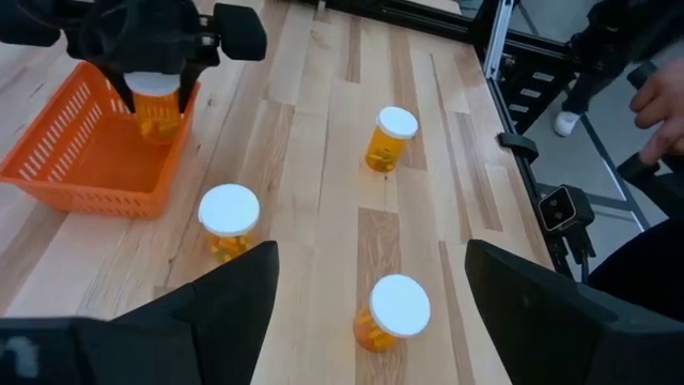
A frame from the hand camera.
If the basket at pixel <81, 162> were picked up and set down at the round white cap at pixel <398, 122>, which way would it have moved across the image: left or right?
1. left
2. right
2
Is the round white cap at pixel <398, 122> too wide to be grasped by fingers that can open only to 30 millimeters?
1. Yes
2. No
1
